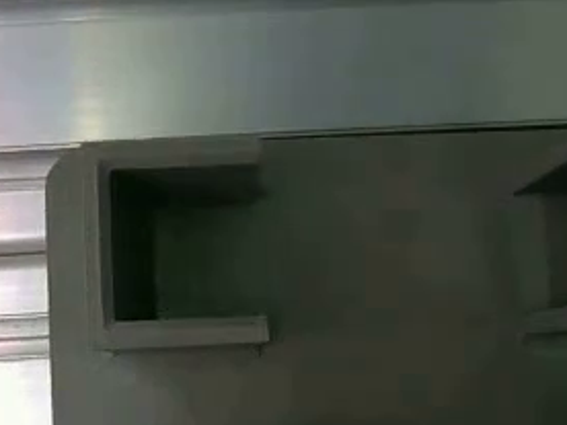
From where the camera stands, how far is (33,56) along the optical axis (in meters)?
0.196

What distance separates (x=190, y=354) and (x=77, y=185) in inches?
1.83

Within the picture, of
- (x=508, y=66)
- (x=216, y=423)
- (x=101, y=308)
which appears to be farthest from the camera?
(x=508, y=66)

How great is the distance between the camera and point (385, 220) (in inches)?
7.50

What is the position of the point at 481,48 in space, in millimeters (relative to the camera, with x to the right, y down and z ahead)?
(48, -39, 205)

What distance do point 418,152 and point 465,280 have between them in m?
0.031

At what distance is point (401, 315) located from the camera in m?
0.187

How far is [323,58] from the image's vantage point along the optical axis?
202 mm

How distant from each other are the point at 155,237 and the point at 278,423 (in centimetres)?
5.1

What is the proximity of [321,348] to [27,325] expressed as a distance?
69 millimetres

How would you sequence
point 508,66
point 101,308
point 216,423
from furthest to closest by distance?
point 508,66, point 216,423, point 101,308

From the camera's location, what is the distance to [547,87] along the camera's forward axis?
0.205 metres

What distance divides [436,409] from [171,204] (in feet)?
0.251

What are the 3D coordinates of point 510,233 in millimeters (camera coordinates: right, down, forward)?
(52, 5, 192)

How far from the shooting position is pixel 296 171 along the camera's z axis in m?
0.191

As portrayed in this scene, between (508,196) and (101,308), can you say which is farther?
(508,196)

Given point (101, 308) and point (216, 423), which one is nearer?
point (101, 308)

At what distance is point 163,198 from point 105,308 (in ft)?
0.129

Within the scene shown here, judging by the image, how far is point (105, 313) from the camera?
0.144 metres

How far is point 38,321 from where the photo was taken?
0.188 m

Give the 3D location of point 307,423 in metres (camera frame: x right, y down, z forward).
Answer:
(0.005, 0.048, 0.181)

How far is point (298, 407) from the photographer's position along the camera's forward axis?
18.2 centimetres
